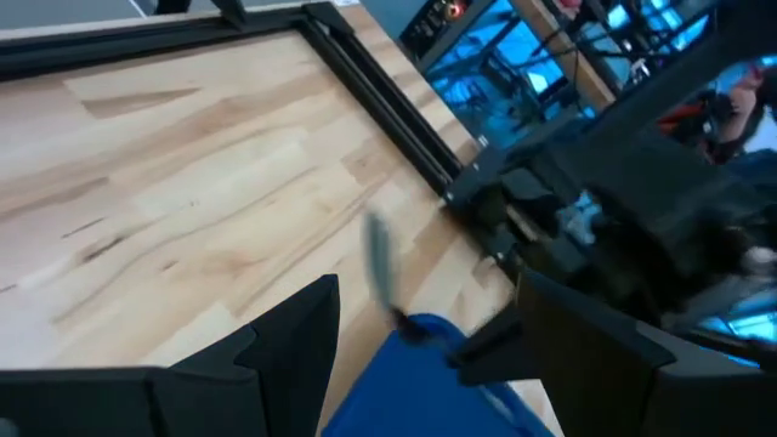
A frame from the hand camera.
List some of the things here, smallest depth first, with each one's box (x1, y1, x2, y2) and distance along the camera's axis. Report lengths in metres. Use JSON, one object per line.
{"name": "blue cloth", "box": [322, 314, 552, 437], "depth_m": 0.380}
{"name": "black metal frame", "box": [0, 0, 461, 195], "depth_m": 0.554}

